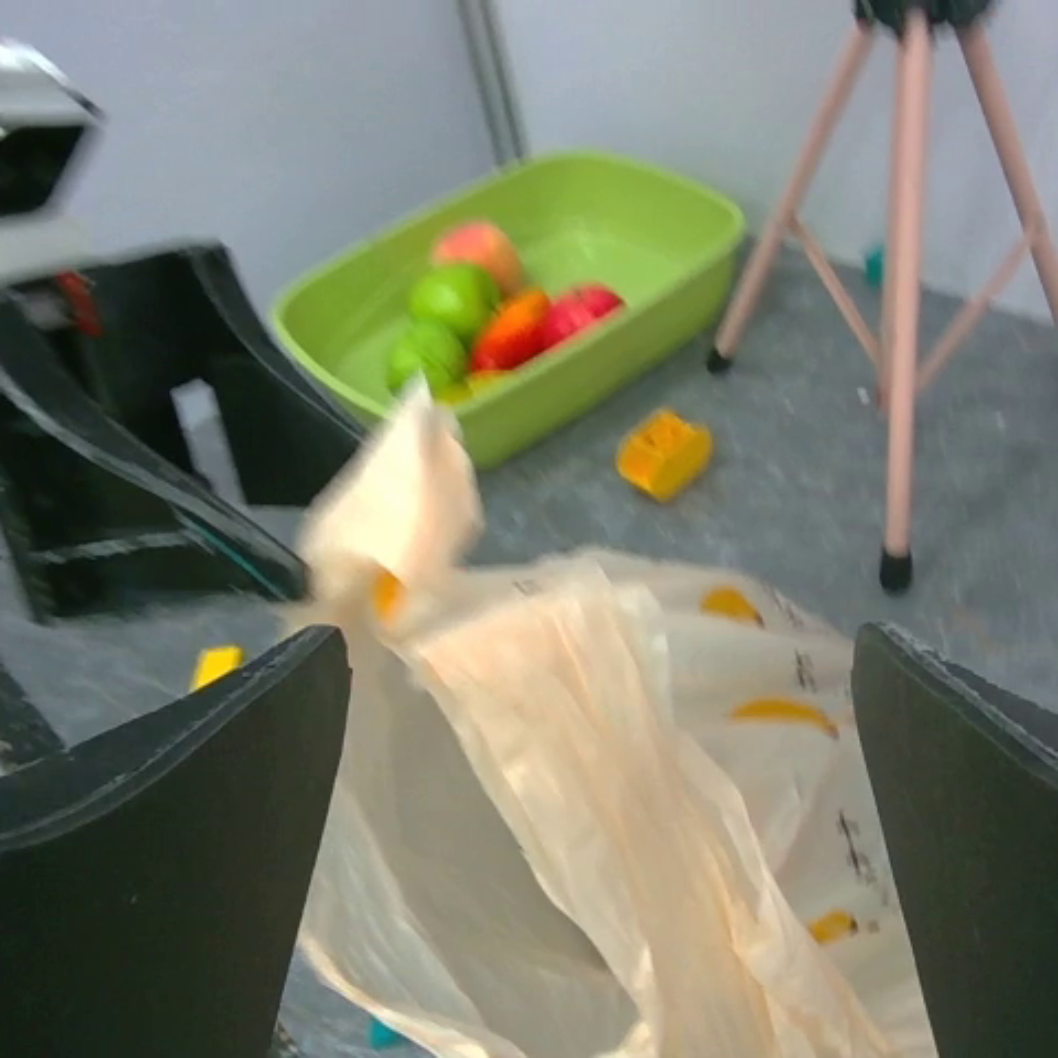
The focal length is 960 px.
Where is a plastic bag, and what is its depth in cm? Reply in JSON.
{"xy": [602, 891], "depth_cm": 24.1}
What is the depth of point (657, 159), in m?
0.922
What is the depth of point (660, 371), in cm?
76.9
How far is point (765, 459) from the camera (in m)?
0.680
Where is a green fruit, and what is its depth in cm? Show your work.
Location: (452, 296)
Edges: (420, 280), (490, 312)
Span in the image = √((490 − 420)² + (312 − 280)²) = 77 px
Real span ≈ 6.4 cm
Depth = focal length × real span ÷ span in the image = 960 × 6.4 ÷ 77 = 79.8 cm
